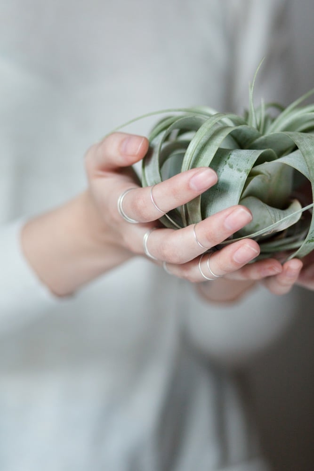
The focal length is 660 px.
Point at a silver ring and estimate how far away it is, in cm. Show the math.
Position in the image: (121, 208)
Edges: (123, 191), (127, 222)
Apparent size = sqrt((127 - 123)^2 + (222 - 191)^2) = 31 px
Real size ≈ 1.8 cm
Distance from the camera = focal length * real size / apparent size = 660 * 1.8 / 31 = 38.3 cm
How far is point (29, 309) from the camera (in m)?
0.546
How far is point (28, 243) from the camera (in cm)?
53.5
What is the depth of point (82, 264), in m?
0.522
